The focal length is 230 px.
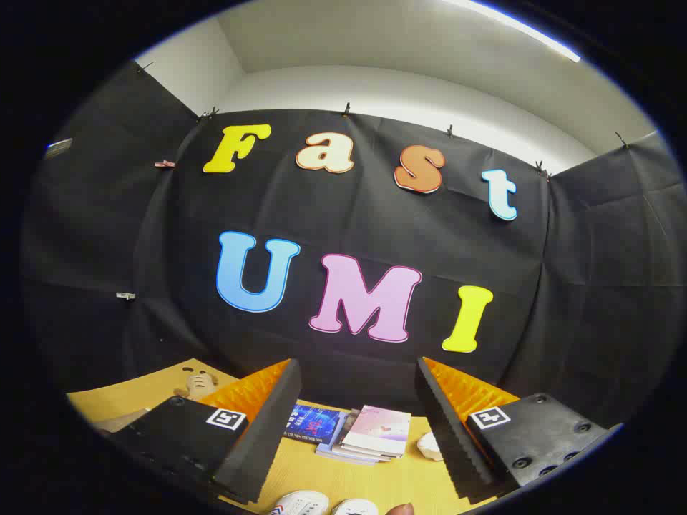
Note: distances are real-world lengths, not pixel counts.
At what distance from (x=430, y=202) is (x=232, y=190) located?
0.852m

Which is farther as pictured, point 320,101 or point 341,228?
point 320,101

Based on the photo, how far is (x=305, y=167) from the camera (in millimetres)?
919

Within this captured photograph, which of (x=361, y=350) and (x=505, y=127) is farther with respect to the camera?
(x=505, y=127)

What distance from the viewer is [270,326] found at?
32.10 inches

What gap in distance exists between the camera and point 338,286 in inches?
32.08

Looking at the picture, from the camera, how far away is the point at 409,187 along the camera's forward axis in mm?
877

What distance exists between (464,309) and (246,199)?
1.016 metres

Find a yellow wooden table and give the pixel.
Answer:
(299,465)

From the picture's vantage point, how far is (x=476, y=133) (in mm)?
962

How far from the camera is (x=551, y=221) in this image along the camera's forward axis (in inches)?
31.95

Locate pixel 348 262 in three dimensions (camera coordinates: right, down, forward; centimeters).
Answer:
(1.8, 1.9, 82.6)

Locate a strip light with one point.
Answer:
(521, 28)

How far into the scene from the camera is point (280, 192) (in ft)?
2.965

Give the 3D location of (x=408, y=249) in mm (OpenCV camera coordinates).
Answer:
(237, -33, 831)

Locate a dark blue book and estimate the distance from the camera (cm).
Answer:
[315,422], 49.2 cm

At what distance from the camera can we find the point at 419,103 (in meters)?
1.009

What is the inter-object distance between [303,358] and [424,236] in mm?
687

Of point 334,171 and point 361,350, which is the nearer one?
point 361,350

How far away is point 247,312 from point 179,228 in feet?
1.942
